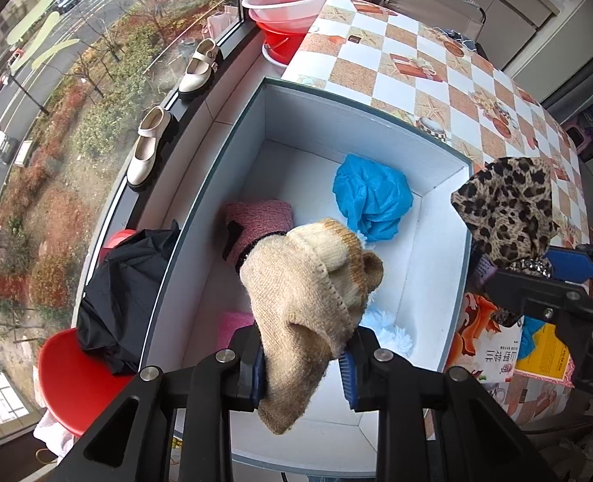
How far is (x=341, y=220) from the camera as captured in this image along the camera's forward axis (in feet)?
0.858

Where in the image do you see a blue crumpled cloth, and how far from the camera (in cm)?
(372, 197), 21.5 cm

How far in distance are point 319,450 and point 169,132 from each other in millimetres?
789

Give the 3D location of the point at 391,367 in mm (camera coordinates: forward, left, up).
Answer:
(71, -30, -41)

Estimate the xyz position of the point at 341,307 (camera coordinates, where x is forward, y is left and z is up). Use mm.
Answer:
(79, -14, -21)

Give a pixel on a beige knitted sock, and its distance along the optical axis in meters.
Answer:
(310,296), 0.074 meters

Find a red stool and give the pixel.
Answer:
(78, 379)

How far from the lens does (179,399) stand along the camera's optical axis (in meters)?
0.063

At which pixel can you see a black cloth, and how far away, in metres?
[123,292], 0.374 metres

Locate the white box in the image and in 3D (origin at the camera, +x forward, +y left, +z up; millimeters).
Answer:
[430, 226], at (240, -140, 16)

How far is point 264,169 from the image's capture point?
267mm

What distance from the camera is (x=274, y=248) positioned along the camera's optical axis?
0.090 m

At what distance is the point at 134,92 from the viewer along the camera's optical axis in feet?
4.630

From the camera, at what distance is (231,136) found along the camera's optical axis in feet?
0.559

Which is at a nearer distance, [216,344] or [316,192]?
[216,344]

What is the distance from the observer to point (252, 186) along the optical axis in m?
0.262

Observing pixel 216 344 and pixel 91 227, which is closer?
pixel 216 344

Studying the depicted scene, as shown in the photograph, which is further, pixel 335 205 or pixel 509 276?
pixel 335 205

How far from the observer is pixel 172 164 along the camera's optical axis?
2.376 ft

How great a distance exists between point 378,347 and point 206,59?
2.955 ft

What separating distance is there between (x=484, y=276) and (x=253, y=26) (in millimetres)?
1187

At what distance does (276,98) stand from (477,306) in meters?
0.270
